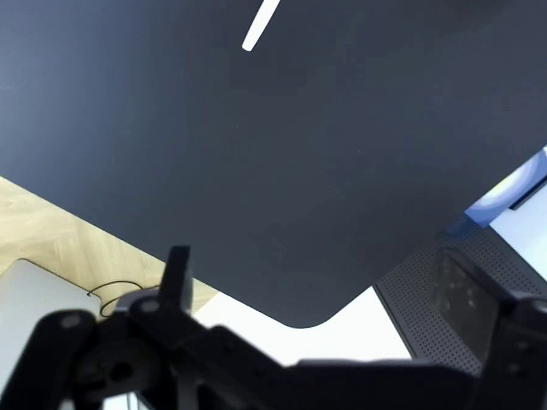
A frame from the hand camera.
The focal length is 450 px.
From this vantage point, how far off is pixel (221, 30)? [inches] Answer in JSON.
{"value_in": 18.1}
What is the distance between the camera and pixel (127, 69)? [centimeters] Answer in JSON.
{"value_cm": 46.0}
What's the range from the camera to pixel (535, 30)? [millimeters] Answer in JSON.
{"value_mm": 534}
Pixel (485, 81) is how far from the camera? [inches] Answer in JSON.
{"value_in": 22.0}
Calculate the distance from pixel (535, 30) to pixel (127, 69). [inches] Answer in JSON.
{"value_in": 17.9}
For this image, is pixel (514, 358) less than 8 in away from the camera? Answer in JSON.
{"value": true}
